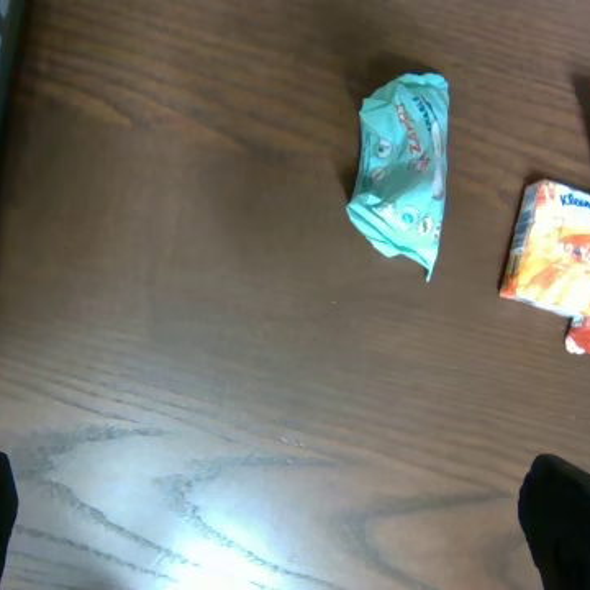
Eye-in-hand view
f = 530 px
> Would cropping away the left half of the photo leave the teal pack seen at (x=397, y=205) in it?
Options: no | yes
yes
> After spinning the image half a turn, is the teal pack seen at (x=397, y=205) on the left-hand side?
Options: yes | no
yes
